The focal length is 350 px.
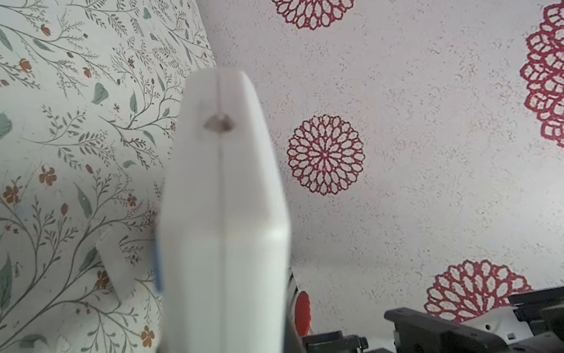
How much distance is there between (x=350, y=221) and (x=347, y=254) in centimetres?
6.9

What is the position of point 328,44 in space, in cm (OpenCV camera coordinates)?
(10.2, -28.6, 79.0)

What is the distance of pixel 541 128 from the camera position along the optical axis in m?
0.719

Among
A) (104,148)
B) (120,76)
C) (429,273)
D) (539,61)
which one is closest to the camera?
(104,148)

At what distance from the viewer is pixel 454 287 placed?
0.794m

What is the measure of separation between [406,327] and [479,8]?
0.706 meters

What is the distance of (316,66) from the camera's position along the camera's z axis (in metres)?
0.803

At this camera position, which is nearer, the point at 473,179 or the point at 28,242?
the point at 28,242

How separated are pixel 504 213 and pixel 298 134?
422 millimetres

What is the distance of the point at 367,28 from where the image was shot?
0.767 metres

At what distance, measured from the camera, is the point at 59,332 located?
24.9 centimetres

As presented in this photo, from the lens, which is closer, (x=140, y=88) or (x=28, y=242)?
(x=28, y=242)

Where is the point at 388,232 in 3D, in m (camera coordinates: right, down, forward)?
(0.220, 0.105, 0.813)

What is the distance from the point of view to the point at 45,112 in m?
0.278

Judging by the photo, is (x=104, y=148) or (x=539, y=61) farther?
(x=539, y=61)

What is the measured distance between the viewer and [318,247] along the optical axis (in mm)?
847

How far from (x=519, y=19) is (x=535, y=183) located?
291 millimetres

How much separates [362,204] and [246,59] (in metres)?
0.418

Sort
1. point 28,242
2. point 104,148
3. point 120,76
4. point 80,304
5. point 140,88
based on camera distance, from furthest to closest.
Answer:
1. point 140,88
2. point 120,76
3. point 104,148
4. point 80,304
5. point 28,242

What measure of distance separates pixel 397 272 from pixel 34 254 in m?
0.722

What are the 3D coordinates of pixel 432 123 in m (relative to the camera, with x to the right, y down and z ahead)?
(0.303, -0.108, 0.765)

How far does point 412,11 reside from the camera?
2.428ft

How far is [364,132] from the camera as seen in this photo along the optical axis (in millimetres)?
800
